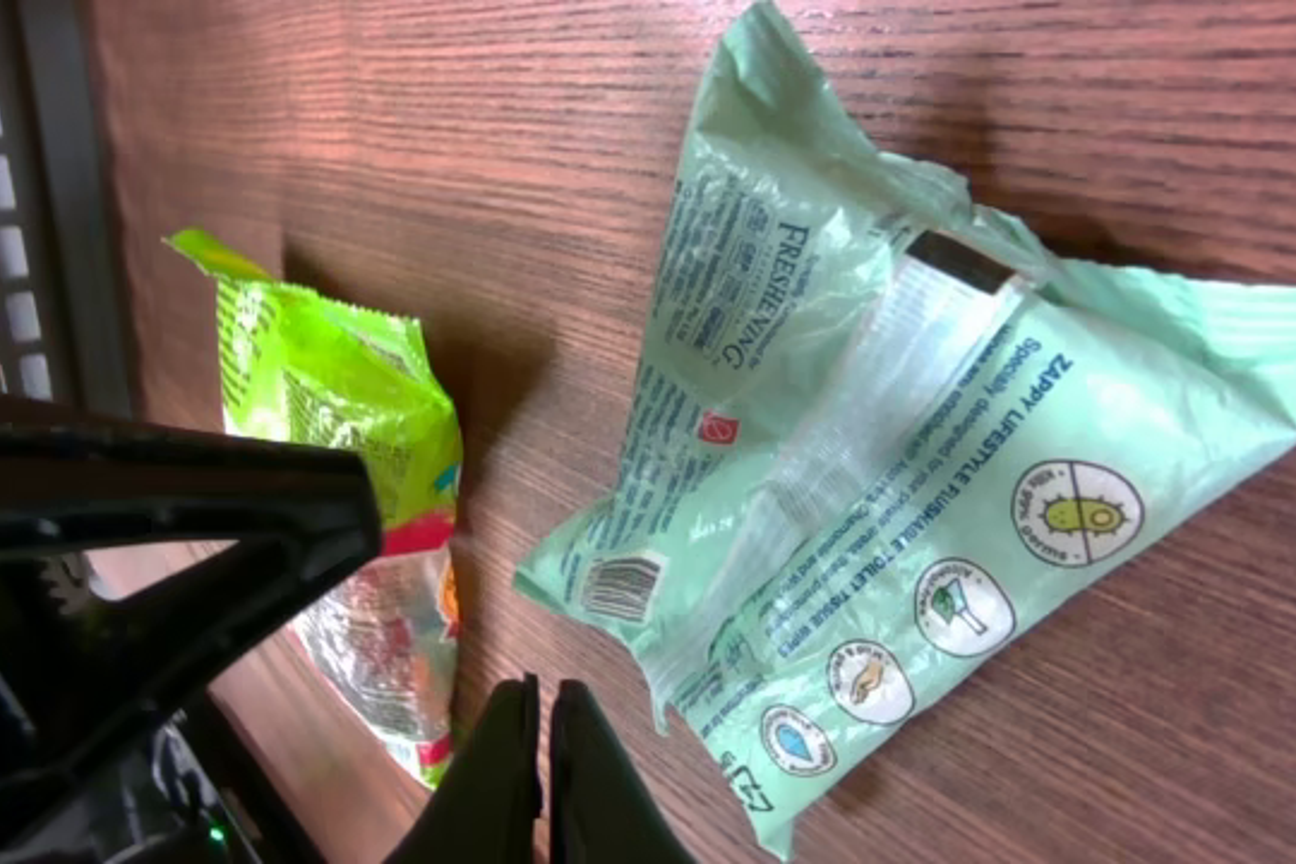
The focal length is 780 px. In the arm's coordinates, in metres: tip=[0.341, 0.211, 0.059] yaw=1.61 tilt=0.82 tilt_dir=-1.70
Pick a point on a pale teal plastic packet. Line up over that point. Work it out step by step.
Pale teal plastic packet: pixel (946, 409)
Where the gripper would land: (740, 594)
Offset right in the image ≈ 0.026 m
Offset up in the image ≈ 0.037 m
Image right, in the arm's axes = (cos(yaw), sin(yaw)) = (cos(1.61), sin(1.61)) = (-0.039, 0.999)
Image up, in the arm's axes = (-sin(yaw), cos(yaw)) = (-0.999, -0.039)
Move = offset right · image right + offset up · image up = 0.026 · (-0.039, 0.999) + 0.037 · (-0.999, -0.039) = (-0.038, 0.025) m
Goal = tip + move = (0.341, 0.211) + (-0.038, 0.025) = (0.303, 0.236) m
Distance to move = √((-0.038)² + 0.025²) = 0.045 m
Already lined up (within 0.02 m)? 0.045 ≥ 0.02, so no
